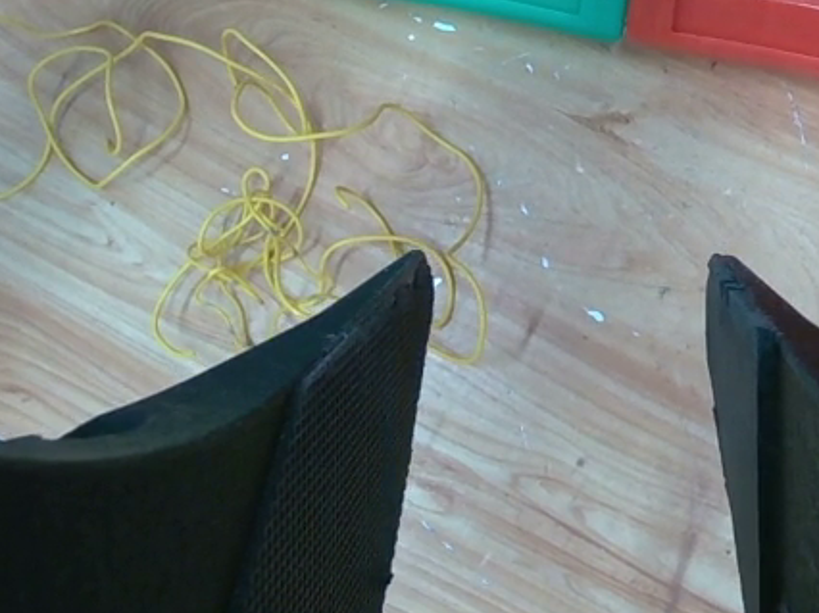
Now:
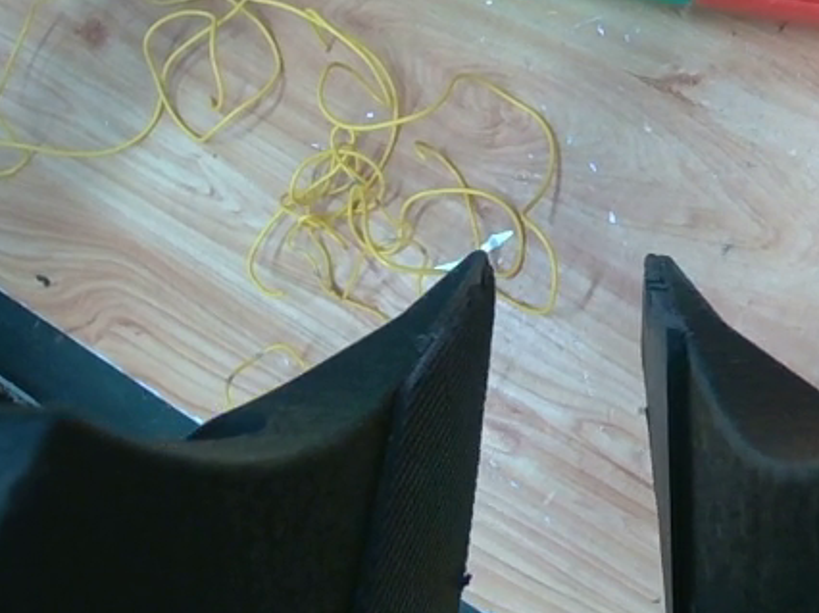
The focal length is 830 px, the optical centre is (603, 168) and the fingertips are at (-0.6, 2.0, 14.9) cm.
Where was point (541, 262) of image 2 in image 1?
[472, 310]
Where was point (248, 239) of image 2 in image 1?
[153, 293]
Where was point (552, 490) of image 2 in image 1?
[490, 550]
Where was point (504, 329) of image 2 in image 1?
[435, 381]
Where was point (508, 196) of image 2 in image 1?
[435, 242]
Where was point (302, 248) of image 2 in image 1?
[213, 303]
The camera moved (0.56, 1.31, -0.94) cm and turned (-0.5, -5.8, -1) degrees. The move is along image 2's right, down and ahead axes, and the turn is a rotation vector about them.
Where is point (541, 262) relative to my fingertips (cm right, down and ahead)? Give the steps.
Same point in image 1: (472, 310)
Lens distortion: small
Corrected for the turn = (472, 310) rotated by (0.5, 5.8, 1) degrees = (555, 300)
Disparity in y = 300 − 262 = 38 px
Pixels from centre = 300 − 168 = 132 px
Depth = (focal length × move down − pixels from centre × move ahead) / disparity = (830 × 1.31 − 132 × (-0.94)) / 38 = (1087.3 − (-124.08)) / 38 = 1211.38 / 38 = 31.9 cm
Right of the camera = (x − centre x) × depth / focal length = (541 − 603) × 31.9 / 830 = -2.4 cm
Down from the camera = (y − centre y) × depth / focal length = (262 − 168) × 31.9 / 830 = 3.6 cm
From the fingertips = (right, down, depth) − fingertips = (-2.4, 3.6, 31.9) − (-0.6, 2.0, 14.9) = (-1.8, 1.6, 17.0) cm
Is that point where the fingertips would close? no
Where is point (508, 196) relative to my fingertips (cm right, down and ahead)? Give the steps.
Same point in image 1: (435, 242)
Lens distortion: small
Corrected for the turn = (435, 242) rotated by (0.5, 5.8, 1) degrees = (520, 231)
Disparity in y = 231 − 196 = 35 px
Pixels from centre = 231 − 168 = 63 px
Depth = (focal length × move down − pixels from centre × move ahead) / disparity = (830 × 1.31 − 63 × (-0.94)) / 35 = (1087.3 − (-59.22)) / 35 = 1146.52 / 35 = 32.8 cm
Right of the camera = (x − centre x) × depth / focal length = (508 − 603) × 32.8 / 830 = -3.8 cm
Down from the camera = (y − centre y) × depth / focal length = (196 − 168) × 32.8 / 830 = 1.1 cm
From the fingertips = (right, down, depth) − fingertips = (-3.8, 1.1, 32.8) − (-0.6, 2.0, 14.9) = (-3.2, -0.9, 17.9) cm
Is that point where the fingertips would close? no
